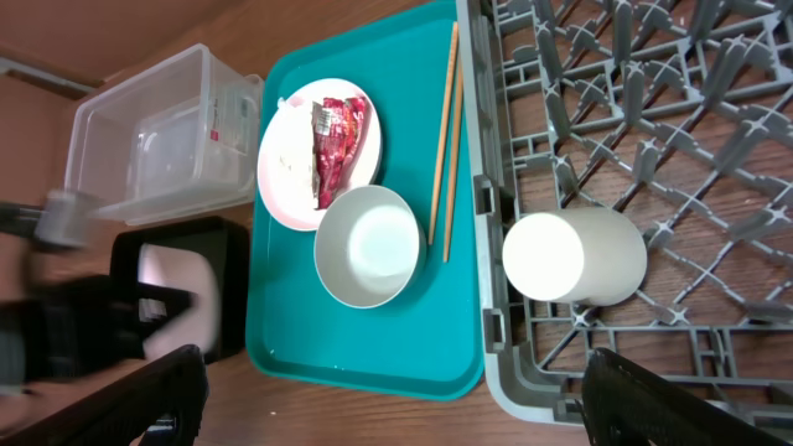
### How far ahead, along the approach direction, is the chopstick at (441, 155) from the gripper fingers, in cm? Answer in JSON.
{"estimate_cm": 33.1}

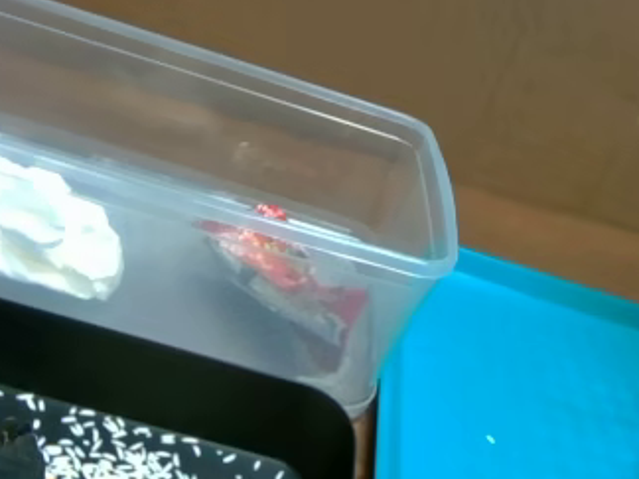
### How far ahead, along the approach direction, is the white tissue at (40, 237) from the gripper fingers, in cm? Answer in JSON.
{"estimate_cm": 17.4}

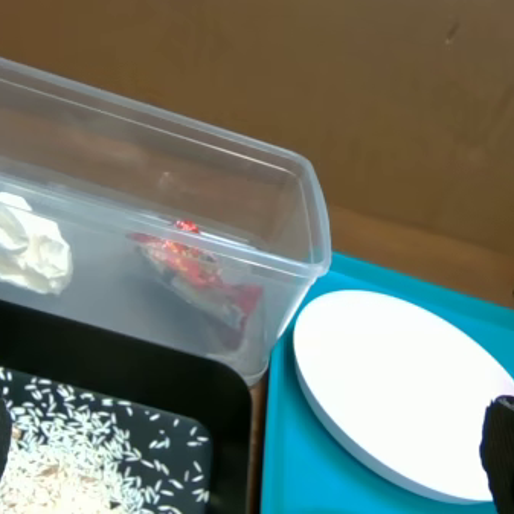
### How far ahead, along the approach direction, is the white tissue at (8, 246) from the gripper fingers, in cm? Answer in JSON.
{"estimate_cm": 17.2}

